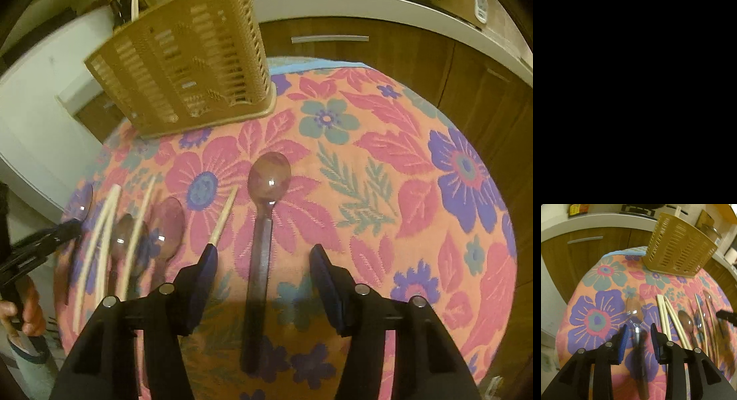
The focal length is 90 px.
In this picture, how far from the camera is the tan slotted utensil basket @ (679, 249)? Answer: 16.8 centimetres
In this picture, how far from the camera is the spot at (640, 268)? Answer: 21.3 centimetres
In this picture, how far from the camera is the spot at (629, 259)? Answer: 22.3 centimetres
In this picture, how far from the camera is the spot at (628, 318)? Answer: 13.9 centimetres
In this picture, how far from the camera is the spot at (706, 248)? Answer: 16.1 centimetres
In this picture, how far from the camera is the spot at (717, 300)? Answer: 25.3 centimetres
